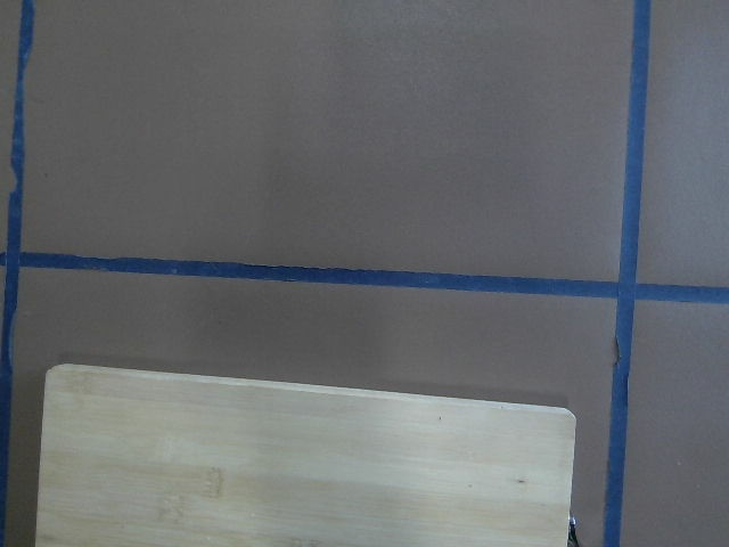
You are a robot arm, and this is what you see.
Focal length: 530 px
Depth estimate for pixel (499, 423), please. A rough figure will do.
322 mm.
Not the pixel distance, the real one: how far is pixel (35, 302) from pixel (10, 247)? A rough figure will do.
42 mm.
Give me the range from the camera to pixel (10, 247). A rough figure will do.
359 mm.
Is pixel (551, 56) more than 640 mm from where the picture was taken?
No.
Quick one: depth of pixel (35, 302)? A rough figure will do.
357 mm.
